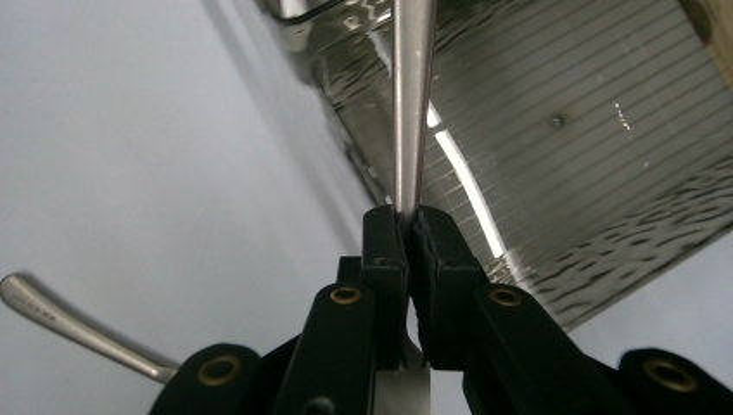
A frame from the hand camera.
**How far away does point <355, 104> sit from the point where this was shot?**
Roughly 23.1 centimetres.

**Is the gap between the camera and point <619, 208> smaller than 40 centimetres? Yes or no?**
Yes

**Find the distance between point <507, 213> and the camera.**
Approximately 23.2 centimetres.

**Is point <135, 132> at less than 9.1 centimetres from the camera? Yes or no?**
No

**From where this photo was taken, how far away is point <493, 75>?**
Approximately 23.5 centimetres.

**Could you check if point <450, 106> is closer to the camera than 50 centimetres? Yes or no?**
Yes

